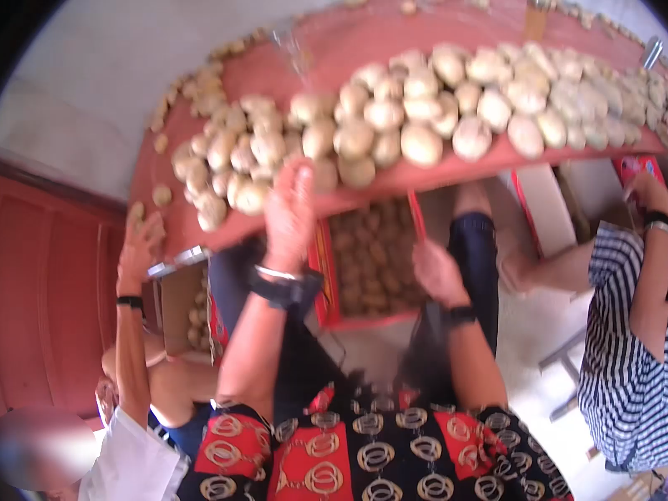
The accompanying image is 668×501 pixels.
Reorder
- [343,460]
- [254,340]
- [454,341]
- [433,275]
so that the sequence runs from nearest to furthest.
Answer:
1. [343,460]
2. [254,340]
3. [454,341]
4. [433,275]

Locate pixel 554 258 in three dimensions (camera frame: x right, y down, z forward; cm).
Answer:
(55.4, 1.0, 47.3)

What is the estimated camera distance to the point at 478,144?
0.32m

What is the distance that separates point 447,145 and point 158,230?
612 mm

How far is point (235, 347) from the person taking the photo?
0.28m

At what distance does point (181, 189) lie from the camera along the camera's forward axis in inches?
21.12

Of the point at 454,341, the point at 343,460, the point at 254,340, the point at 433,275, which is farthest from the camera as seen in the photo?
the point at 433,275

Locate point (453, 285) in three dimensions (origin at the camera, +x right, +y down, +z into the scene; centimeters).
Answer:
(19.9, 5.7, 39.4)

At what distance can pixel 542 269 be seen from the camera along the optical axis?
1.638ft

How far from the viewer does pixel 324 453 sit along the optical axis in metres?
0.19

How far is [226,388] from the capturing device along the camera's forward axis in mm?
267

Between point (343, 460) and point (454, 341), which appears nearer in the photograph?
point (343, 460)

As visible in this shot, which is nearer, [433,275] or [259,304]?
[259,304]

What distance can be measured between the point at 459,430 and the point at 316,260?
470 mm

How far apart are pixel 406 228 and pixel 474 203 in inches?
9.05

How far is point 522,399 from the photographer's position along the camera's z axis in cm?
56.5

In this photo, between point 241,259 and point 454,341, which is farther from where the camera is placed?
point 241,259

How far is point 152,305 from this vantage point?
951mm

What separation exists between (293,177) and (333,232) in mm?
493

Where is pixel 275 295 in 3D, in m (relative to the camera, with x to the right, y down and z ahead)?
(-0.069, 0.052, 0.293)

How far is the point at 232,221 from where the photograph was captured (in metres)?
0.47

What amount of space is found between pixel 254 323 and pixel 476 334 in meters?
0.33

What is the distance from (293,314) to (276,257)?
0.285ft
